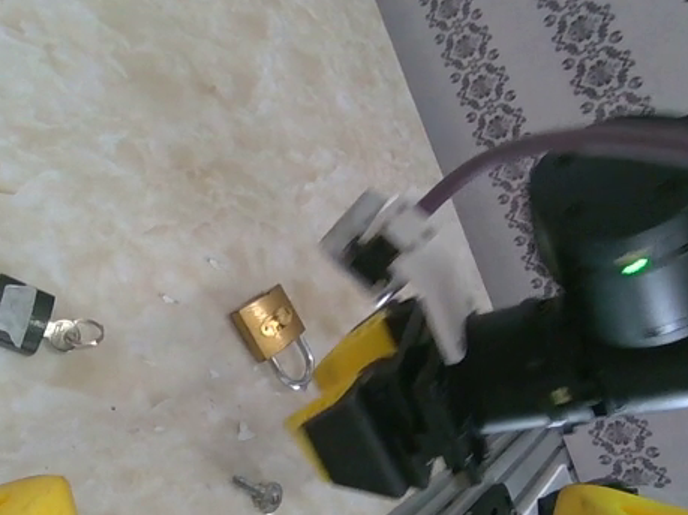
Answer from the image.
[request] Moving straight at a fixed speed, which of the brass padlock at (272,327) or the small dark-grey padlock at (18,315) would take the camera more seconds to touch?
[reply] the brass padlock
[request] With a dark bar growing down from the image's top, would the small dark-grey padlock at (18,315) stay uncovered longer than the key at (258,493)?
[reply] no
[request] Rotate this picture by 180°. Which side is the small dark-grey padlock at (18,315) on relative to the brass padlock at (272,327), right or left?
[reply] right
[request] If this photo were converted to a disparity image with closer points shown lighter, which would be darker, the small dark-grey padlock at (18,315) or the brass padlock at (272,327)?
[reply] the brass padlock
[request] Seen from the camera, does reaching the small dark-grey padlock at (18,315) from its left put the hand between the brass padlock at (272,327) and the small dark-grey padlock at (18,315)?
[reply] no
